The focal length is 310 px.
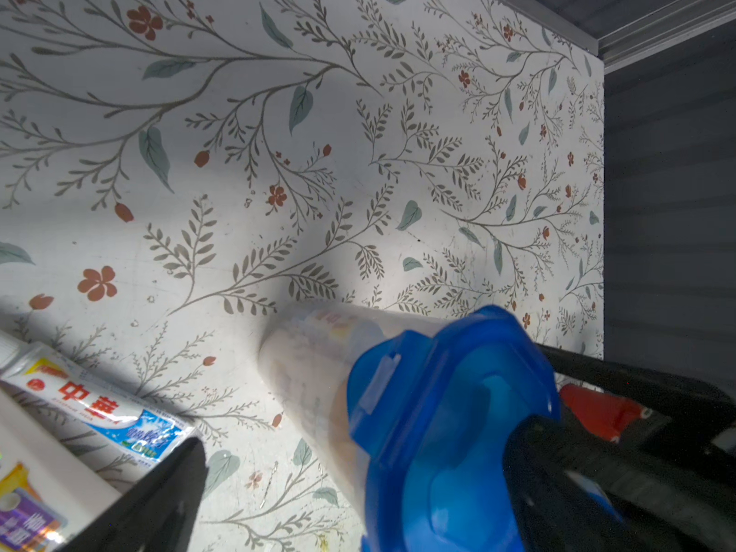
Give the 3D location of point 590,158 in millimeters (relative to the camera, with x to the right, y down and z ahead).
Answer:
(309, -154, 452)

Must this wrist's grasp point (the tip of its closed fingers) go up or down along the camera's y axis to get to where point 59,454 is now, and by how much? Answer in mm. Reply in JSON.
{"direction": "down", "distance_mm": 26}

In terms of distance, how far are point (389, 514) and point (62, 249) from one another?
0.593ft

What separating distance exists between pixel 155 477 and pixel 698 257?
63.7 cm

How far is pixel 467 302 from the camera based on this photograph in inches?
12.40

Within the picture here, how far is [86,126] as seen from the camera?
0.145 m

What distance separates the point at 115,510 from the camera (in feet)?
0.209

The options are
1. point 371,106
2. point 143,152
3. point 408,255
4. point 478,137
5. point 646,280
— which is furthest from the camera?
point 646,280

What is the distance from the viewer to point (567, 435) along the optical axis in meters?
0.101

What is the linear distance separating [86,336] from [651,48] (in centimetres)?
71.1

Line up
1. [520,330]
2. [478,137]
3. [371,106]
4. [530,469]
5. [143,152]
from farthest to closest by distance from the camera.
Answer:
[478,137]
[371,106]
[143,152]
[520,330]
[530,469]

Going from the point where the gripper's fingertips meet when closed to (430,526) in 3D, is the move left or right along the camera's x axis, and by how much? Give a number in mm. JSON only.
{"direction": "right", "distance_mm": 23}

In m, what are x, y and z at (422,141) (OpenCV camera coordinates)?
(0.047, -0.110, 0.273)

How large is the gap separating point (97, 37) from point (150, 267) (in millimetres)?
110

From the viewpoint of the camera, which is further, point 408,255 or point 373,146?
point 408,255

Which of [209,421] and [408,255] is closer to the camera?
[209,421]

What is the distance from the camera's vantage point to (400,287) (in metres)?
0.265

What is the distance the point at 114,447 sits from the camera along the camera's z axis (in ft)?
0.515

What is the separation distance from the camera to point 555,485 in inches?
2.96

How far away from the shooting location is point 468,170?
30.8cm

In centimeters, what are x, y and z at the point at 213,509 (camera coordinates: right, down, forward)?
(-9.6, 13.6, 18.6)

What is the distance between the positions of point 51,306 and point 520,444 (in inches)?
8.11

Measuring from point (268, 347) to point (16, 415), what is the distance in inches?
4.39

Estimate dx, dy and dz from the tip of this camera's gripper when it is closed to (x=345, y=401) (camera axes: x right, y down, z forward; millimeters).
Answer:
(-2, -10, 11)

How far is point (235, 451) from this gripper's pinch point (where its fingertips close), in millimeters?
136

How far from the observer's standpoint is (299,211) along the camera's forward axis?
21.1 centimetres

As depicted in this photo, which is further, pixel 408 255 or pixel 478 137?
pixel 478 137
